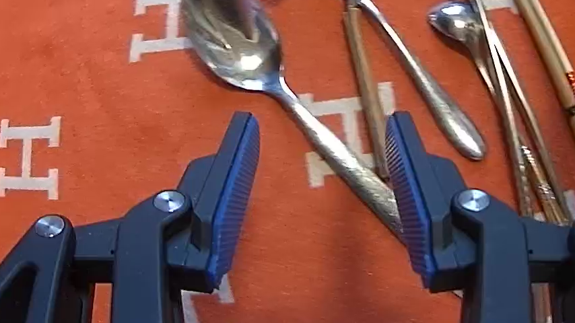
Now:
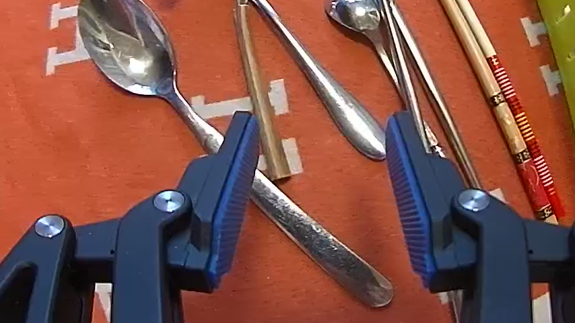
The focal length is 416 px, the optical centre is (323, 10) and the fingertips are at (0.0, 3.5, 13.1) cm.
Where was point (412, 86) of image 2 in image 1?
[506, 95]
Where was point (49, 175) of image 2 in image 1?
[127, 169]
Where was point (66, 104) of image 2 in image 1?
[153, 94]
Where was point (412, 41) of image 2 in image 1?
[503, 54]
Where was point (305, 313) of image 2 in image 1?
[400, 310]
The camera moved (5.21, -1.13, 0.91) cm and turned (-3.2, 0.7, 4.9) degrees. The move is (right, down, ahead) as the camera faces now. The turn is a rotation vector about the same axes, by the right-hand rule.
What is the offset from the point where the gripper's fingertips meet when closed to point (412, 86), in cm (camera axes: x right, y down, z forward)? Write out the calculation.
Same point in image 1: (506, 95)
Lens distortion: too large to triangulate
Estimated depth ≈ 18.7 cm
Right of the camera ≈ 4.1 cm
Down from the camera ≈ 3.6 cm
From the fingertips = (right, down, depth) − fingertips = (4.1, 3.6, 18.7) − (0.0, 3.5, 13.1) = (4.1, 0.1, 5.6) cm
Is that point where the fingertips would close? no
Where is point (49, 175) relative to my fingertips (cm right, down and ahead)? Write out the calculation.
Same point in image 1: (127, 169)
Lens distortion: too large to triangulate
Estimated depth ≈ 16.8 cm
Right of the camera ≈ -14.2 cm
Down from the camera ≈ 8.6 cm
From the fingertips = (right, down, depth) − fingertips = (-14.2, 8.6, 16.8) − (0.0, 3.5, 13.1) = (-14.2, 5.1, 3.7) cm
Is that point where the fingertips would close? no
